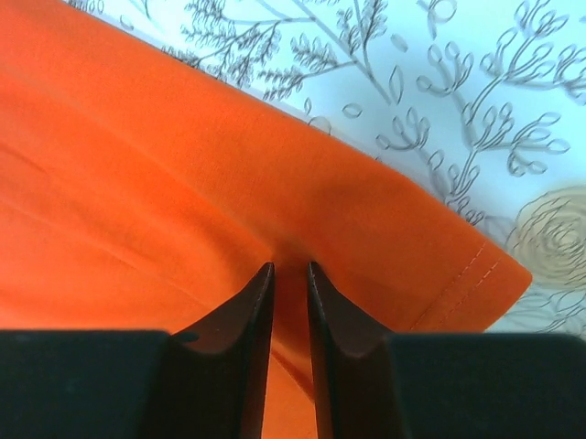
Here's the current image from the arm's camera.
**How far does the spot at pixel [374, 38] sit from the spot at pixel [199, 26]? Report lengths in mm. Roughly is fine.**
approx. 65 millimetres

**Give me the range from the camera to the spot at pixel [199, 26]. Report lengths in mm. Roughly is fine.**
approx. 133 millimetres

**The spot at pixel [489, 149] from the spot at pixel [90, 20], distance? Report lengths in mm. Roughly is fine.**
approx. 157 millimetres

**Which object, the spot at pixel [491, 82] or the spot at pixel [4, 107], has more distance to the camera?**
the spot at pixel [4, 107]

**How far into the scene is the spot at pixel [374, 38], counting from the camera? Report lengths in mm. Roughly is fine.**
approx. 120 millimetres

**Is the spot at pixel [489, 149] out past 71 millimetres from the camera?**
yes

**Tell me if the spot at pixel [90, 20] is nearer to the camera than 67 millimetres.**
no

